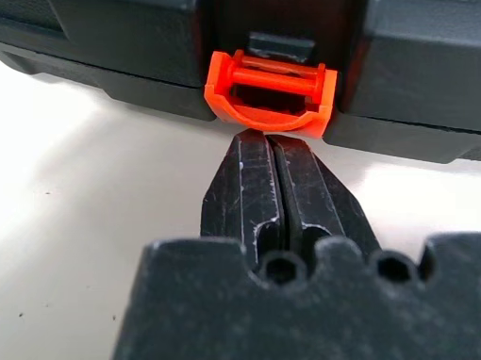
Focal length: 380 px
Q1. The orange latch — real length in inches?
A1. 1.0 inches

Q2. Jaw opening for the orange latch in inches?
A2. 0.6 inches

